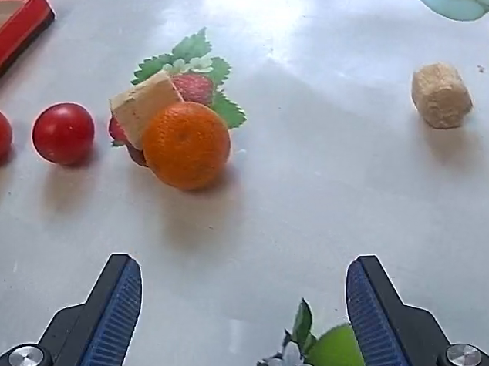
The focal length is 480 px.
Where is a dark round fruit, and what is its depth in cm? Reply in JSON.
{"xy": [63, 135], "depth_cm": 22.1}
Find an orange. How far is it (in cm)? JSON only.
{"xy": [187, 142], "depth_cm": 18.9}
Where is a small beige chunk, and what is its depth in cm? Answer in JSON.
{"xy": [440, 94], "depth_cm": 18.1}
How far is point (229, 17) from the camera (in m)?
0.280
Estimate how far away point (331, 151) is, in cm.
20.3
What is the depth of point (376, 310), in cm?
9.3
